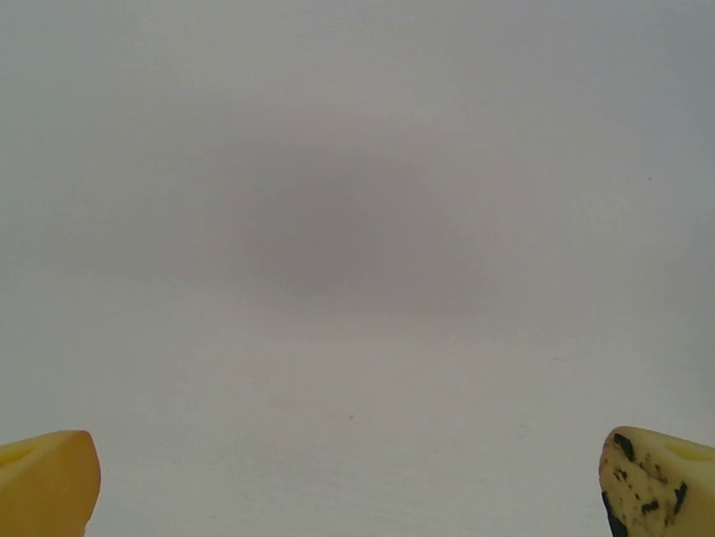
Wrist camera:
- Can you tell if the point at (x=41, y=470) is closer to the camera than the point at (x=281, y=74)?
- Yes.
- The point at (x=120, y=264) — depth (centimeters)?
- About 24.4 cm.
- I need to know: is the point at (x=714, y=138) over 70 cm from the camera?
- No.
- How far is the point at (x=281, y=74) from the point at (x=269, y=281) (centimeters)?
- About 12.0 cm.
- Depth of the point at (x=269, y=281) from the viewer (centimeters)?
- About 24.6 cm.
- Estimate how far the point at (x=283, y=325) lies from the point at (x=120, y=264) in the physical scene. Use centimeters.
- About 8.7 cm.
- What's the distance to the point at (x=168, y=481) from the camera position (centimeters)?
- About 21.8 cm.
